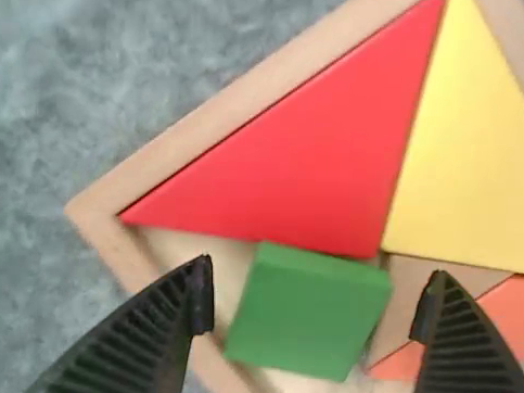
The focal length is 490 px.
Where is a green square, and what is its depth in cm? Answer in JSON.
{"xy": [309, 311], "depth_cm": 12.8}
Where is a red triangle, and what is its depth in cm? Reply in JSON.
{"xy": [299, 169], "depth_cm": 12.7}
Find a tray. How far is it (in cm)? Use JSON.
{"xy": [266, 84], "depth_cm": 12.3}
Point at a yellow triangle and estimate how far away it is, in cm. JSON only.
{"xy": [478, 176], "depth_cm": 12.9}
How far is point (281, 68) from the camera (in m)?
0.123
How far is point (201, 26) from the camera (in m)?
0.128
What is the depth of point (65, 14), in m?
0.127
